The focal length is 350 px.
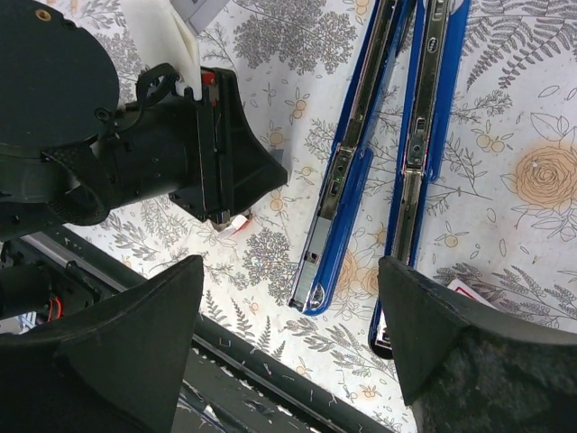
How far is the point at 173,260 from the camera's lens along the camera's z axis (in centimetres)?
38.4

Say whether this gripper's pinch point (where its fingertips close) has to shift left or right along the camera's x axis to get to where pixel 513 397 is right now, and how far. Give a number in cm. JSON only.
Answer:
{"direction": "right", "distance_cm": 3.9}

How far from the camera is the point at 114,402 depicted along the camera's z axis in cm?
7.6

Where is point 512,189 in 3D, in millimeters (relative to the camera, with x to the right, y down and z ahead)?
(158, -22, 250)

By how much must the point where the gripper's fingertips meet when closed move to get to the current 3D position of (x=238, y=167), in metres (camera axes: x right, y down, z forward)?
(-0.038, -0.057, 0.109)

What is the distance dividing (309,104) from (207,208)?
5.54 inches

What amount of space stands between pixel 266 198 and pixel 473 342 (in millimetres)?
273

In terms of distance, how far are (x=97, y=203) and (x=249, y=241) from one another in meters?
0.175

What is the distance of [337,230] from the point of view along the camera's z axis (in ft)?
0.939

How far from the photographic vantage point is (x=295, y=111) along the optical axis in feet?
1.034

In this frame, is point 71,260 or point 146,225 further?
point 71,260

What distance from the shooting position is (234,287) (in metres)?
0.353

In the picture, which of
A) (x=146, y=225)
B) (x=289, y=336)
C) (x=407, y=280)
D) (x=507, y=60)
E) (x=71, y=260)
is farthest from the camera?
(x=71, y=260)

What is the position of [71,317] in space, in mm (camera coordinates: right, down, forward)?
(-53, 23, 84)

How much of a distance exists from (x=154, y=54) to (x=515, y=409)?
0.227 meters

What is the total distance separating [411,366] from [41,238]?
53.4cm

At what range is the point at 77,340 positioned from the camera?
0.063 meters

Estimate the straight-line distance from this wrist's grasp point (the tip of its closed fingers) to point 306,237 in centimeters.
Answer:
14.4

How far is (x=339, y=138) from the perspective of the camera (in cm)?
27.3

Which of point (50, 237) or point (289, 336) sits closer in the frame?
point (289, 336)

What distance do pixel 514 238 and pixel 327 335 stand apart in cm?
16.8

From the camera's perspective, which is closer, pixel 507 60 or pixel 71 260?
pixel 507 60

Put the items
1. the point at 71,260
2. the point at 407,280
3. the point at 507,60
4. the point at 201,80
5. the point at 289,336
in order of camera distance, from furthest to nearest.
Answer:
the point at 71,260 → the point at 289,336 → the point at 507,60 → the point at 201,80 → the point at 407,280

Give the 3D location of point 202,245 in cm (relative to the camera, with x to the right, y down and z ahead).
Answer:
(-9.3, 2.6, 36.6)

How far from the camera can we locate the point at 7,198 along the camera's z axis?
0.152 m

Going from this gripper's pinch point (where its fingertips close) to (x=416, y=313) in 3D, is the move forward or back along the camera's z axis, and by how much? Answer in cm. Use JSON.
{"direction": "back", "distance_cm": 4.7}

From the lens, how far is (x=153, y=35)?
0.194 meters
